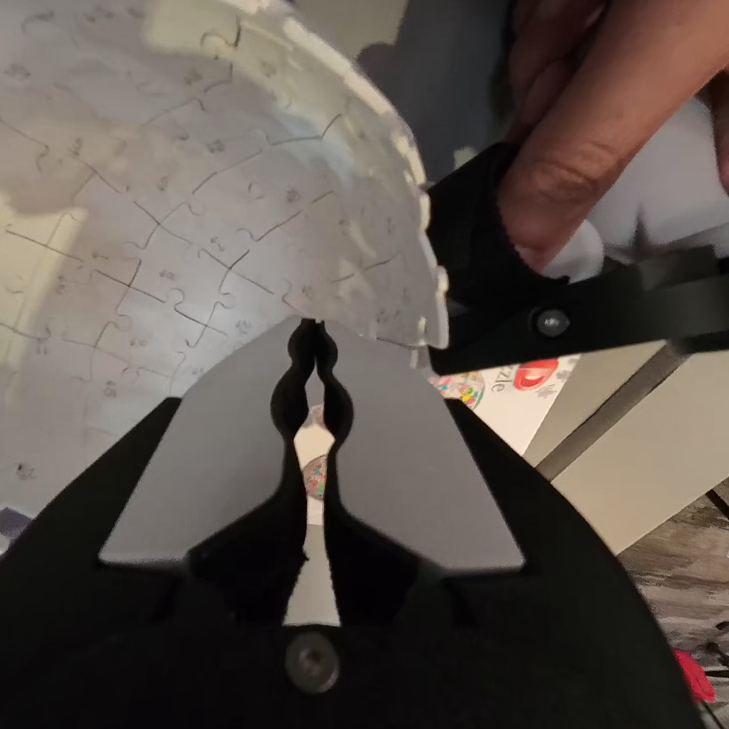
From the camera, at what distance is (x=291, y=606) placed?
35.1 centimetres

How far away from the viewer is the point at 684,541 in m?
2.210

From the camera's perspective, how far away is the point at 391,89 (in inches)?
5.65

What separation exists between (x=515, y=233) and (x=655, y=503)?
360 mm

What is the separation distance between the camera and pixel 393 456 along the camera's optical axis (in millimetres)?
82

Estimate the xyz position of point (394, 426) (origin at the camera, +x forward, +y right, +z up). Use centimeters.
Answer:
(8.9, 0.6, -1.2)

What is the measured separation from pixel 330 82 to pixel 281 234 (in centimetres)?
7.3

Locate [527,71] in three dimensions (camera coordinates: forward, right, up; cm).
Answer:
(12.2, 4.3, 7.8)

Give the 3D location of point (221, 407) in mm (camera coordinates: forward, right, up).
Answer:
(88, -30, -9)

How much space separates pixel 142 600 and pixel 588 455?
31.1cm

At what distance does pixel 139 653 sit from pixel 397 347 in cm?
9.1

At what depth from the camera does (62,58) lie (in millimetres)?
84

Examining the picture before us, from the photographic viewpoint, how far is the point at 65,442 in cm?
12.5

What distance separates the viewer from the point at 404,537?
2.68 inches

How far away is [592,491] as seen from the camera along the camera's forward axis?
0.342 m

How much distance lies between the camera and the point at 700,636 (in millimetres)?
3344

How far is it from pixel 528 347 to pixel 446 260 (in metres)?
0.028
